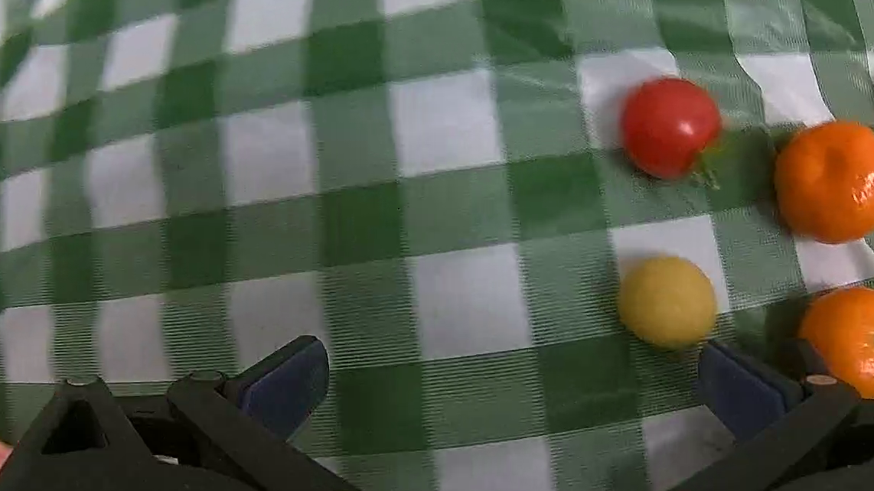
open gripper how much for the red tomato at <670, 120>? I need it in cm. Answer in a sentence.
To fit around the red tomato at <670, 120>, the fingers should spread 2.6 cm.
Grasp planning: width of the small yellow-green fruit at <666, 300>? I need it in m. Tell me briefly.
The small yellow-green fruit at <666, 300> measures 0.028 m across.
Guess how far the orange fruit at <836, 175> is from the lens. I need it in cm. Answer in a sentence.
The distance between the lens and the orange fruit at <836, 175> is 14.5 cm.
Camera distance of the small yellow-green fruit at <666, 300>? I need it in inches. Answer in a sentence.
Relative to the camera, the small yellow-green fruit at <666, 300> sits at a depth of 5.8 in.
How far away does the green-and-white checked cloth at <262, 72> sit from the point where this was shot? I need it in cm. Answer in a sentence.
The camera sees the green-and-white checked cloth at <262, 72> at a depth of 18.2 cm.
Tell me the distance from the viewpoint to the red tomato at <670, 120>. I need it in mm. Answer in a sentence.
The camera sees the red tomato at <670, 120> at a depth of 158 mm.
